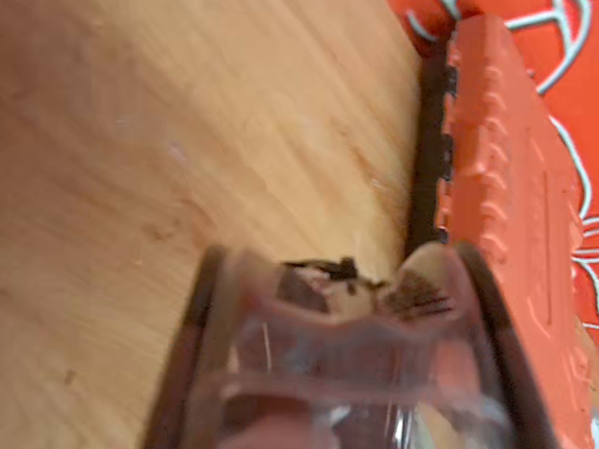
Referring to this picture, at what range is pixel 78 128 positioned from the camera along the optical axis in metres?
0.19

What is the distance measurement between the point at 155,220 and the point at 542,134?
31.6cm

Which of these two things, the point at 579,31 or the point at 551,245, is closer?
the point at 551,245

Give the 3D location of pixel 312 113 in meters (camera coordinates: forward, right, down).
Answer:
(0.289, 0.009, -0.052)

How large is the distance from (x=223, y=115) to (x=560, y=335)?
0.25m

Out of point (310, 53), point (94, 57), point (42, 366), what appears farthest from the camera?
point (310, 53)

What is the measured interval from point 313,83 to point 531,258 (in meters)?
0.16

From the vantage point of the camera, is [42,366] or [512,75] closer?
[42,366]

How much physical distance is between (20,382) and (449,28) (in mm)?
370

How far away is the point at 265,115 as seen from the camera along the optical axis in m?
0.26

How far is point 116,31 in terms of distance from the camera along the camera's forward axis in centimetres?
20.9

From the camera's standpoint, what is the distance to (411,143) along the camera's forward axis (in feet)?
1.19

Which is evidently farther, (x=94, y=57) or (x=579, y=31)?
(x=579, y=31)

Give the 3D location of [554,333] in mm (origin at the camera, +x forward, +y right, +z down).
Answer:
(325, 163, 65)

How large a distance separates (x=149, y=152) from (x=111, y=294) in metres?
0.05

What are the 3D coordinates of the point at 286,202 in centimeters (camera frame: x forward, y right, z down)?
(25.5, -0.4, -0.8)

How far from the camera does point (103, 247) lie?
7.07 inches

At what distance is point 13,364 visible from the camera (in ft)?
0.49

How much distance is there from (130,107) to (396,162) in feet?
0.60

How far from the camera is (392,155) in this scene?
1.114 ft

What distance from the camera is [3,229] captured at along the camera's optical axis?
0.16 m

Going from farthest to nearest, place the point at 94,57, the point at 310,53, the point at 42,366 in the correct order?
the point at 310,53 → the point at 94,57 → the point at 42,366

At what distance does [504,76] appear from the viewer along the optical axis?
357mm
